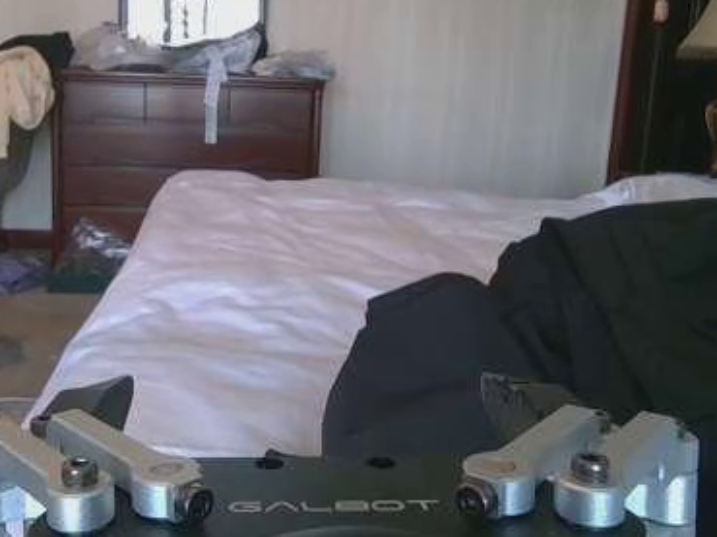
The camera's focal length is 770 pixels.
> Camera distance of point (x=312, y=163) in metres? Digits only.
3.37
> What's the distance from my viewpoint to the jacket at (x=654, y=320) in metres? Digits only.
0.51
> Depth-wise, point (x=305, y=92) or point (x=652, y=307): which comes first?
point (x=652, y=307)
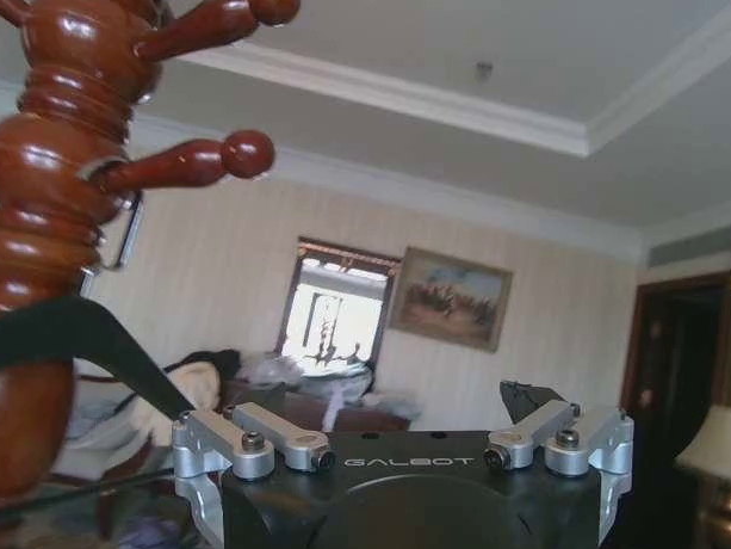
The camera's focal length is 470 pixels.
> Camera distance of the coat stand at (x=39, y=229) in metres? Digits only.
0.30
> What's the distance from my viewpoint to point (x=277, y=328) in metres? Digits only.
3.34
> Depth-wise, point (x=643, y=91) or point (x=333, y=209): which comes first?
point (x=643, y=91)
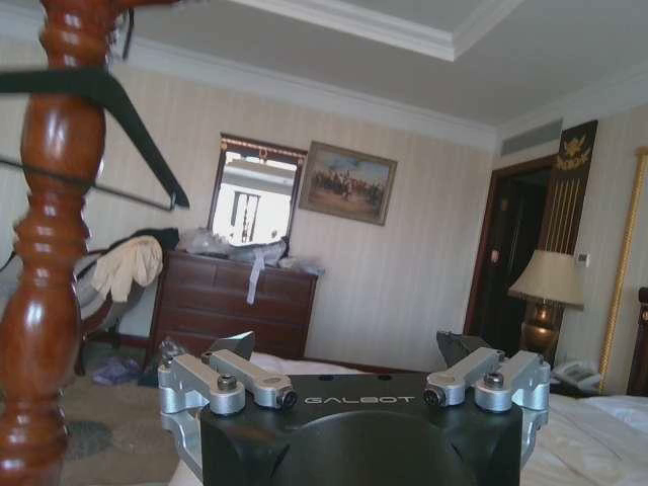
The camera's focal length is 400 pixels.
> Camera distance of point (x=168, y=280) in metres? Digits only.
2.94
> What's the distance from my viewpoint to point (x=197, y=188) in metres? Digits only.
3.43
